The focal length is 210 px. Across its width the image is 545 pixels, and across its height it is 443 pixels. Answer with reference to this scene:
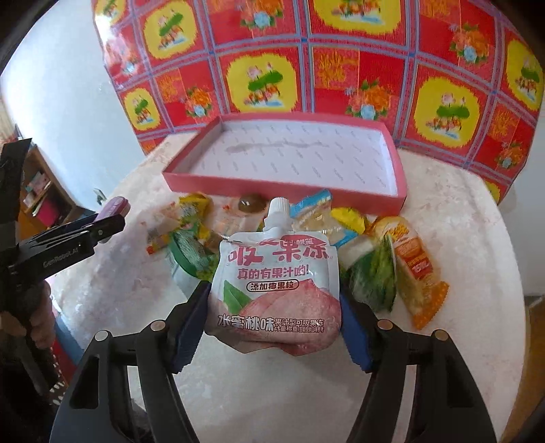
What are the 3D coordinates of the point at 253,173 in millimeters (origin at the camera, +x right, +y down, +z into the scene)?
(-25, -67, 253)

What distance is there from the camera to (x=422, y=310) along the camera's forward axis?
0.118m

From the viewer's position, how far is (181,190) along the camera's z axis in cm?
24.9

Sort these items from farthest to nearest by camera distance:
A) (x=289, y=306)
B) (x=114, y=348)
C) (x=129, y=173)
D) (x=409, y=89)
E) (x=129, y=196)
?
(x=129, y=173)
(x=129, y=196)
(x=409, y=89)
(x=289, y=306)
(x=114, y=348)

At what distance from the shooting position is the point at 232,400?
10.8cm

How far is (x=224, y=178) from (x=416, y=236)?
0.193 m

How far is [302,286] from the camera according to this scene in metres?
0.101

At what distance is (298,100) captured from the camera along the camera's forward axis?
278mm

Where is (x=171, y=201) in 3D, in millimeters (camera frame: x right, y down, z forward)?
(-130, -34, 245)

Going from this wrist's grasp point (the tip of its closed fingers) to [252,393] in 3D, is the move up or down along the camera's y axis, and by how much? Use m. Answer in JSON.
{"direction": "down", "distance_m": 0.078}

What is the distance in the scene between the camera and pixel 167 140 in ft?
1.225

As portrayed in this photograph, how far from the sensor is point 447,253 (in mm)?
153

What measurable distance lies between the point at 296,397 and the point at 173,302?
0.126 m

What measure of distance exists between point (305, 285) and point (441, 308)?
0.134 m

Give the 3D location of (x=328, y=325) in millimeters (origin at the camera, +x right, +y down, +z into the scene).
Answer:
(26, 46, 87)

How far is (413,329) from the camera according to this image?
12.1 centimetres

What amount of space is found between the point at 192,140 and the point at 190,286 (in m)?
0.232

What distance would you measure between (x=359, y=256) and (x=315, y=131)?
0.226 metres

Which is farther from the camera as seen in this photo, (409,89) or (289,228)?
(409,89)

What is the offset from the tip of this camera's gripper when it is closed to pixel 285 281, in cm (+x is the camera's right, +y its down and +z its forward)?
(0.5, -0.9, -2.6)

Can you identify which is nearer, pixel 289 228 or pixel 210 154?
pixel 289 228

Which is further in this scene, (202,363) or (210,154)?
(210,154)

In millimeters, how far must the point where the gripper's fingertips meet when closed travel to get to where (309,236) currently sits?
38

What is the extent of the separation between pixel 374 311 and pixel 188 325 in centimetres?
12.7

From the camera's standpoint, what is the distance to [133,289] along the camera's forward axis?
170mm

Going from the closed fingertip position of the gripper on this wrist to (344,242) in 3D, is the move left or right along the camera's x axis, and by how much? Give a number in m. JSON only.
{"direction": "right", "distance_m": 0.054}

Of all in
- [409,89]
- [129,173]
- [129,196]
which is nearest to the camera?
[409,89]
